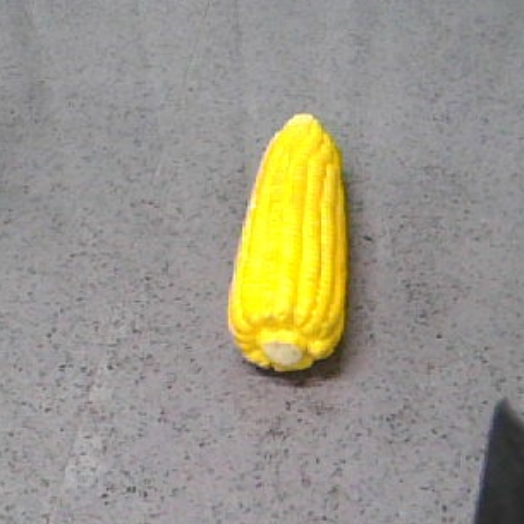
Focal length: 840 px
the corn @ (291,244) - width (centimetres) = 5.1
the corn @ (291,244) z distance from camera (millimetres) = 375
